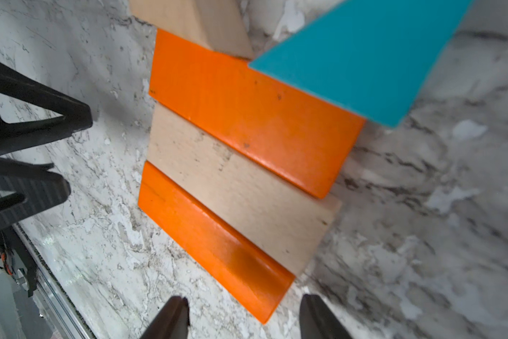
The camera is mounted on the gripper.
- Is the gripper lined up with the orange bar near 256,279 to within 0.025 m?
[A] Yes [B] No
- A
